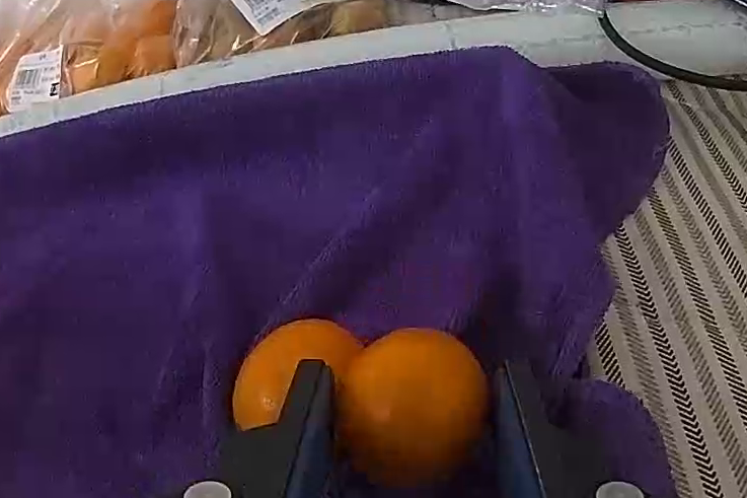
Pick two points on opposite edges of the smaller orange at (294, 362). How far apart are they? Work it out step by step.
Actual size ≈ 3.1 cm
Endpoints: (232, 402), (346, 330)
Size in pixels = sqrt((346 - 232)^2 + (402 - 330)^2) = 135 px
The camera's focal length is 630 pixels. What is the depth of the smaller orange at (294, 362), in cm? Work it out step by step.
Distance = focal length * actual size / size in pixels = 630 * 3.1 / 135 = 14.5 cm
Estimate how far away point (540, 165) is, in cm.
16.7
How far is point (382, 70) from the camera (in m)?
0.21
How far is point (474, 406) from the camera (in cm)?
11.3
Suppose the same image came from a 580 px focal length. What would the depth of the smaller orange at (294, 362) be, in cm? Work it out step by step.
Distance = focal length * actual size / size in pixels = 580 * 3.1 / 135 = 13.3 cm
